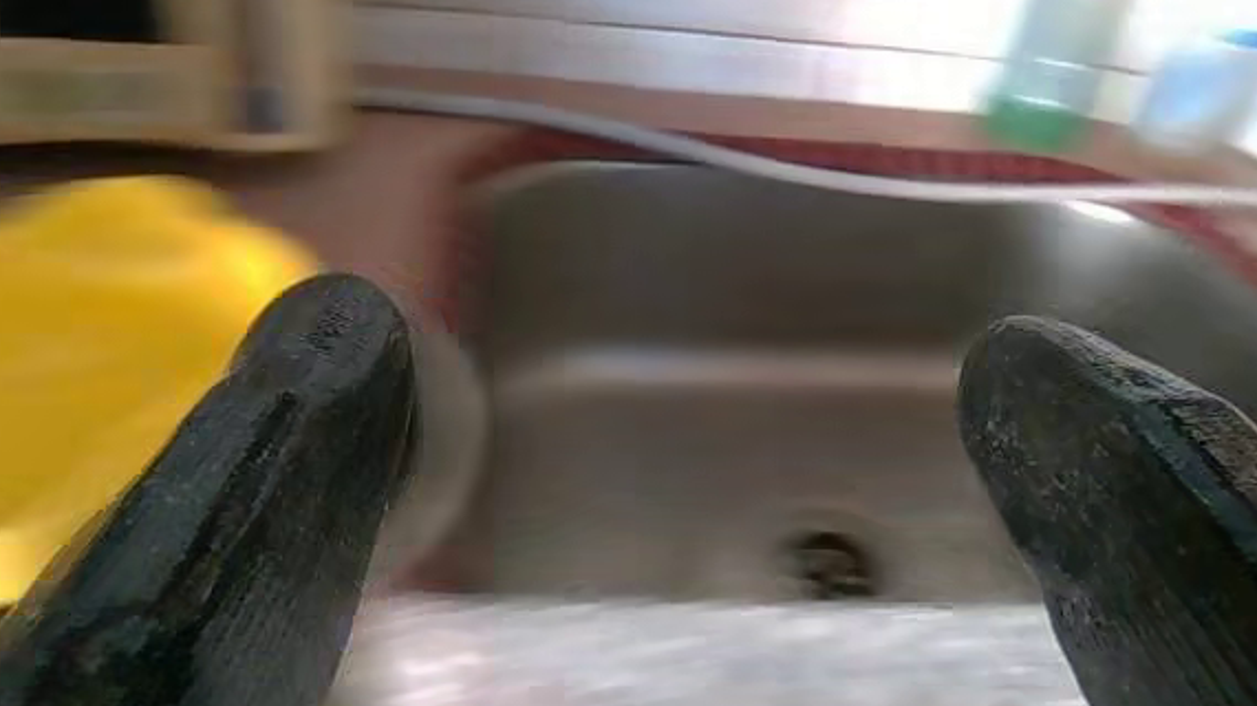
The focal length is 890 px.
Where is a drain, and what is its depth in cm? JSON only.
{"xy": [828, 568], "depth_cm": 47.3}
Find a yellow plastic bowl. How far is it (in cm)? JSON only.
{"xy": [89, 314], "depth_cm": 23.0}
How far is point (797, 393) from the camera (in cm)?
56.0
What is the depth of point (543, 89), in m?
0.524
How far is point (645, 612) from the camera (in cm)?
19.2
